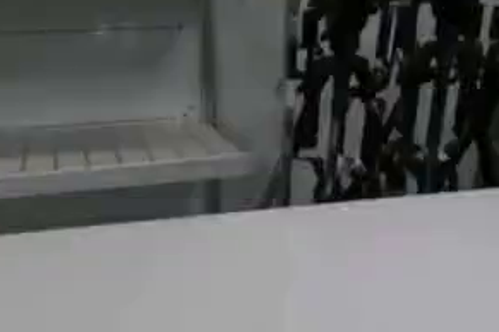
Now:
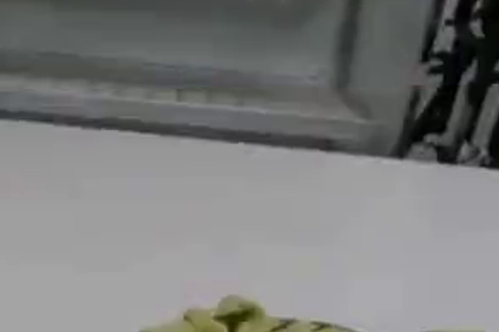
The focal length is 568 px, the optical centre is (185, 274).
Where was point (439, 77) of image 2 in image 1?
[302, 98]
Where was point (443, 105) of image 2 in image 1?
[310, 122]
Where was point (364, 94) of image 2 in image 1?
[237, 121]
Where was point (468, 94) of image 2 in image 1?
[331, 110]
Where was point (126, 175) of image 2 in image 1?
[24, 295]
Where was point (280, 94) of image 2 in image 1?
[155, 139]
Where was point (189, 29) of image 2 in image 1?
[49, 87]
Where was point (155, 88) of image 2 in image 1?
[26, 155]
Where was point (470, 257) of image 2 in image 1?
[400, 317]
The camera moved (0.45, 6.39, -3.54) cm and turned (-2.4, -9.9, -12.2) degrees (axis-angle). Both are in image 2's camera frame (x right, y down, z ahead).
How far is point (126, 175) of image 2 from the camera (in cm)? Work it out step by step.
In image 1: (24, 295)
Lens distortion: small
Corrected for the turn = (24, 295) rotated by (2.4, 9.9, 12.2) degrees = (127, 248)
Parallax in y = 248 - 175 = 73 px
Pixels from centre = 248 - 274 = -26 px
Depth = (focal length · move down - pixels from centre · move ahead) / parallax = (568 · 6.39 - (-26) · (-3.54)) / 73 = (3629.52 - 92.04) / 73 = 3537.48 / 73 = 48.5 cm
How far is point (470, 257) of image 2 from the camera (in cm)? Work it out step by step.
In image 1: (400, 317)
Lens distortion: small
Corrected for the turn = (400, 317) rotated by (2.4, 9.9, 12.2) degrees = (506, 355)
Parallax in y = 355 - 257 = 98 px
Pixels from centre = 355 - 274 = 81 px
Depth = (focal length · move down - pixels from centre · move ahead) / parallax = (568 · 6.39 - 81 · (-3.54)) / 98 = (3629.52 - (-286.74)) / 98 = 3916.26 / 98 = 40.0 cm
